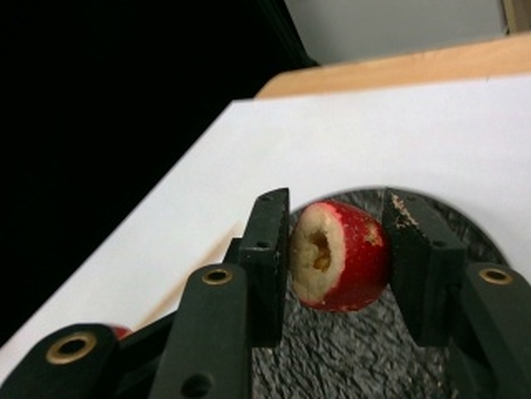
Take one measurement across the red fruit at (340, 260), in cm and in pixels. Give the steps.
Real span ~ 2.8 cm
Edges: (340, 201), (340, 310)
Span in the image = 310 - 201 = 109 px
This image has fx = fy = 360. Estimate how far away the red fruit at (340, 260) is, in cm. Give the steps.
Depth = focal length * real span / span in the image = 360 * 2.8 / 109 = 9.2 cm
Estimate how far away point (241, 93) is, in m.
1.10
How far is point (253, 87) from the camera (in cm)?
111.7
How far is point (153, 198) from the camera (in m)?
0.52
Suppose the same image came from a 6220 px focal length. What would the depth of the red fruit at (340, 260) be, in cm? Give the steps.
Depth = focal length * real span / span in the image = 6220 * 2.8 / 109 = 159.8 cm
